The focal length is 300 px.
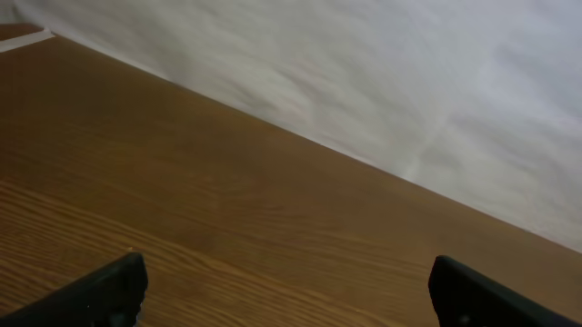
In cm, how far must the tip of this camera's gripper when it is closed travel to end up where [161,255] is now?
22.6

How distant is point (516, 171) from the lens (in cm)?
62.9

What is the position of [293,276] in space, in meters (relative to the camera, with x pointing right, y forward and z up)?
(0.010, 0.320, -0.122)

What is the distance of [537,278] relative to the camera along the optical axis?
0.524 meters

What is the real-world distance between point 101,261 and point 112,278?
21.3 centimetres

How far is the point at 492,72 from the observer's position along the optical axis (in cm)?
54.3

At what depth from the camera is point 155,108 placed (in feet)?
1.661

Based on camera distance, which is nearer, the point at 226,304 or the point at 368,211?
the point at 226,304

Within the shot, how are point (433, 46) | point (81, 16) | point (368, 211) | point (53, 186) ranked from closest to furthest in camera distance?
point (53, 186) → point (368, 211) → point (433, 46) → point (81, 16)

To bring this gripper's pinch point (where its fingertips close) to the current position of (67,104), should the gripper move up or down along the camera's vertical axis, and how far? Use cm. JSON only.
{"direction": "up", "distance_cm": 12.2}

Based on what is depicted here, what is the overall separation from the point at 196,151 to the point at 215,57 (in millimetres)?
237

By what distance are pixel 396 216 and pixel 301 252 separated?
0.234 meters

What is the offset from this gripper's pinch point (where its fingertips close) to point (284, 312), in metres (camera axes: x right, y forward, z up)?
(0.000, 0.184, -0.106)

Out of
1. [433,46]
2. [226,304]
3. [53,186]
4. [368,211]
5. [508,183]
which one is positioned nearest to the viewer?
[226,304]

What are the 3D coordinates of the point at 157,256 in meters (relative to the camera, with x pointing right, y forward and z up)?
(-0.121, 0.280, -0.088)

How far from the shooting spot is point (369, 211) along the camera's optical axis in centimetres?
49.5

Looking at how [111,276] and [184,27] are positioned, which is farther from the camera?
[184,27]

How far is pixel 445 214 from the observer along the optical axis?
1.955 feet

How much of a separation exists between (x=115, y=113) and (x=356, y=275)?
1.360ft

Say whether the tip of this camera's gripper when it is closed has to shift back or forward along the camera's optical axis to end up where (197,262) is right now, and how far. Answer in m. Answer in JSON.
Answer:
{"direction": "forward", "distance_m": 0.194}

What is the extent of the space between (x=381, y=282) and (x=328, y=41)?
1.382ft

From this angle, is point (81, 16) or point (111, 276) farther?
point (81, 16)

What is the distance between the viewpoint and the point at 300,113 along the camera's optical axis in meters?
0.624

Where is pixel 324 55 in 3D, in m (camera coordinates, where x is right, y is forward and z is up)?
(0.076, 0.562, 0.207)

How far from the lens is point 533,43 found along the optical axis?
1.695 feet

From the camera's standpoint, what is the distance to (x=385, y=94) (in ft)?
1.915

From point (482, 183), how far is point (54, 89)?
2.723 feet
